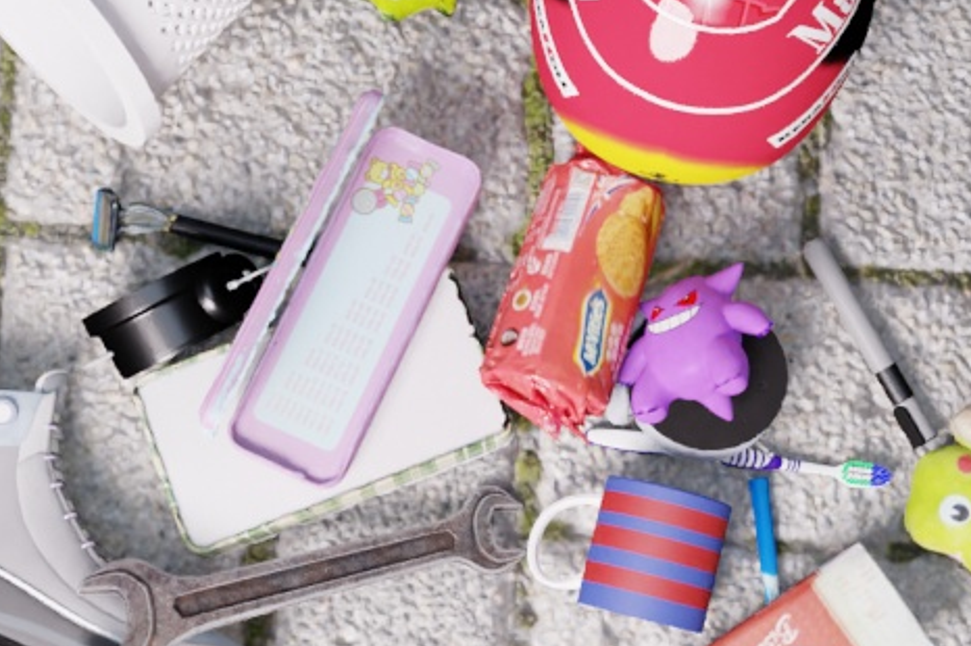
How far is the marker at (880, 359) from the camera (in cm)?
116.3
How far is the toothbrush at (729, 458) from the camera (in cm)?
114.9
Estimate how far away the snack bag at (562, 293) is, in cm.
111.4
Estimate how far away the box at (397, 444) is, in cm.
112.7
